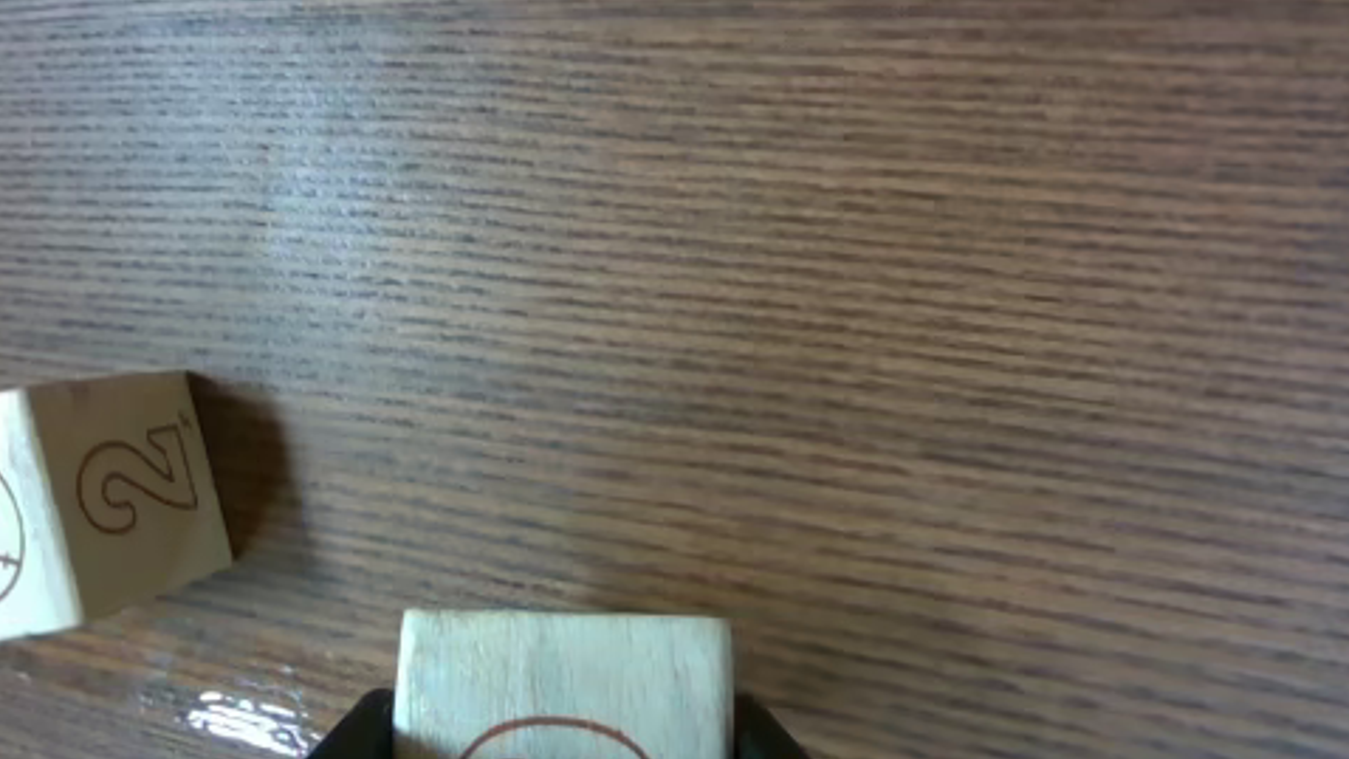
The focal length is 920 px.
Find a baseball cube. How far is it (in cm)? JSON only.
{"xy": [49, 486], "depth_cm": 11.1}
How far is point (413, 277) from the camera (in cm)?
12.5
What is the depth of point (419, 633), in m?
0.081
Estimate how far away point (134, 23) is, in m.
0.134
